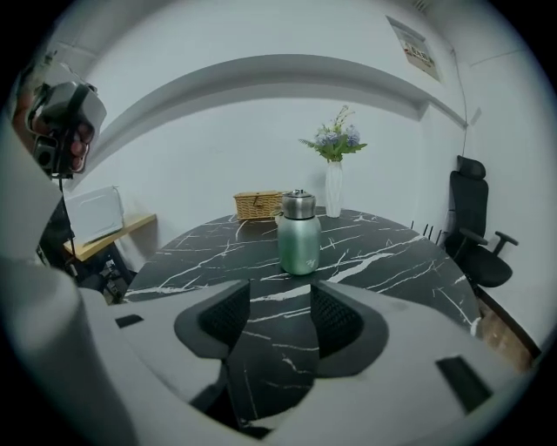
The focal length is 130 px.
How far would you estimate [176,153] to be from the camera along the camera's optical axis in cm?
65.9

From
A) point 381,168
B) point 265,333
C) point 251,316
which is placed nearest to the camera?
point 265,333

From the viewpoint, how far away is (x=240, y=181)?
0.717 m

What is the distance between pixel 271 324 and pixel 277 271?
105 millimetres

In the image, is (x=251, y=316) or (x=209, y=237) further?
(x=209, y=237)

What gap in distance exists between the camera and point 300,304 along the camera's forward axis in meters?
0.167

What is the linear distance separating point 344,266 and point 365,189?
2.271 feet

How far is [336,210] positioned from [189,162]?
0.855 metres

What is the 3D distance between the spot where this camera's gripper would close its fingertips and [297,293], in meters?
0.108

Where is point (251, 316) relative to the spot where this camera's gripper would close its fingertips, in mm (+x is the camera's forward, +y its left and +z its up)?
(45, 31, -80)

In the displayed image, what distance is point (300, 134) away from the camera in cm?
64.2

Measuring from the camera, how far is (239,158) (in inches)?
26.74

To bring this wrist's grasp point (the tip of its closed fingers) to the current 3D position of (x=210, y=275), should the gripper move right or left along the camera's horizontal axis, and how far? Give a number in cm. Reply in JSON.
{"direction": "left", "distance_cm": 12.9}

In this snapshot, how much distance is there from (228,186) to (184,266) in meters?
0.565

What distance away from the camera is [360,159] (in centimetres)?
67.3

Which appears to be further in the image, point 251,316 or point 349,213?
point 349,213

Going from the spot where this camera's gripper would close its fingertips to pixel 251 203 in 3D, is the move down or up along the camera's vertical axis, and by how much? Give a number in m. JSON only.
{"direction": "up", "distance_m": 0.111}

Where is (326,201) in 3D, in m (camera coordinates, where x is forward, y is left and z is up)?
(0.503, -0.186, 0.064)

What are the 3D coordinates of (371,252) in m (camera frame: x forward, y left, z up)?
(0.266, -0.213, -0.080)

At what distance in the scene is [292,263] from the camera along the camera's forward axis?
0.215m

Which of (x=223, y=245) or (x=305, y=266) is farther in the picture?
(x=223, y=245)

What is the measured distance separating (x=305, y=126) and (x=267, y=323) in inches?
31.99

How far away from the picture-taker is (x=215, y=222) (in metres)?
0.530

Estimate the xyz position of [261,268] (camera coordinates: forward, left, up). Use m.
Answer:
(0.247, 0.036, -0.100)

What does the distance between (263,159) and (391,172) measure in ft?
2.697

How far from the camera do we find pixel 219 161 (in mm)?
683

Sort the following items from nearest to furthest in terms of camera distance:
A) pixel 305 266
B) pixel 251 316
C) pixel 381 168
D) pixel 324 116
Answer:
pixel 251 316
pixel 305 266
pixel 324 116
pixel 381 168
